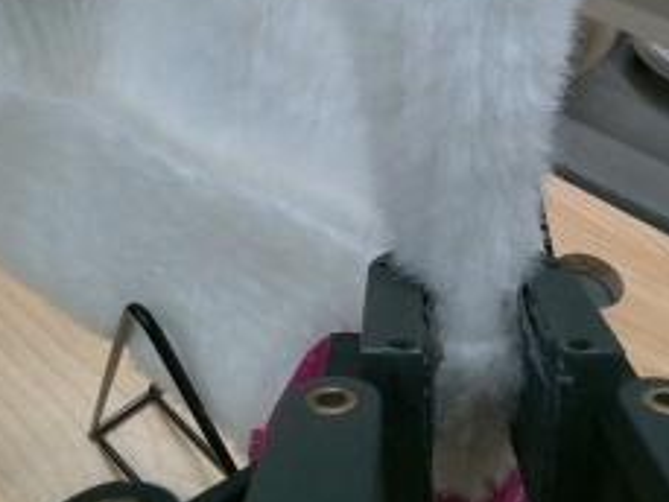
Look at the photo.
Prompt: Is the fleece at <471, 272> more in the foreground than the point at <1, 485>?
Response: yep

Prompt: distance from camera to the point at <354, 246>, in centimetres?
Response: Roughly 11.4 centimetres from the viewpoint.

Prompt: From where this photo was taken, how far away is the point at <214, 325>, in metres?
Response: Close to 0.168 metres.

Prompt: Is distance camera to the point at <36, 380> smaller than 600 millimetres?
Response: yep

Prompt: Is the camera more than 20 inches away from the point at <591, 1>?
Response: yep

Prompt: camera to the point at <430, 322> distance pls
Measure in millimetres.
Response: Estimated at 93 millimetres.

